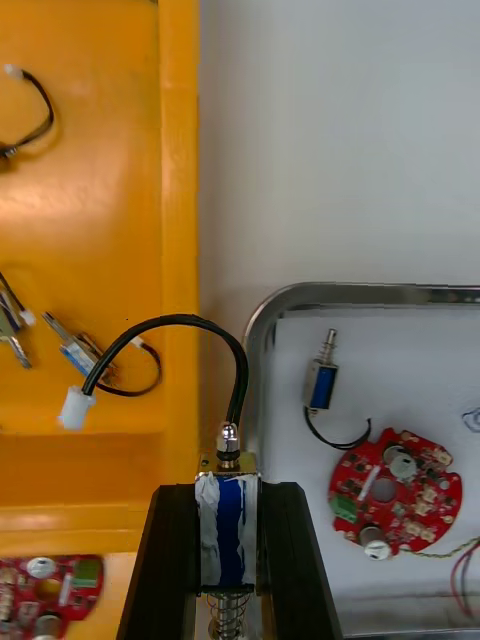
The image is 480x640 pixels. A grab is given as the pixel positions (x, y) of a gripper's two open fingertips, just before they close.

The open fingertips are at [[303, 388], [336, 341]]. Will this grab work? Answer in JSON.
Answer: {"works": false, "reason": "too_narrow"}

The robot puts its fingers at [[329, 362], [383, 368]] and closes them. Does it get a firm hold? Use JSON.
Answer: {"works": false, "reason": "finger_hits_object"}

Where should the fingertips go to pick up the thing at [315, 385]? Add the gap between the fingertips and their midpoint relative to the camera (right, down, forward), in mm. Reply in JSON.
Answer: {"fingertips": [[292, 360], [347, 369]], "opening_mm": 38, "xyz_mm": [59, 36, 258]}

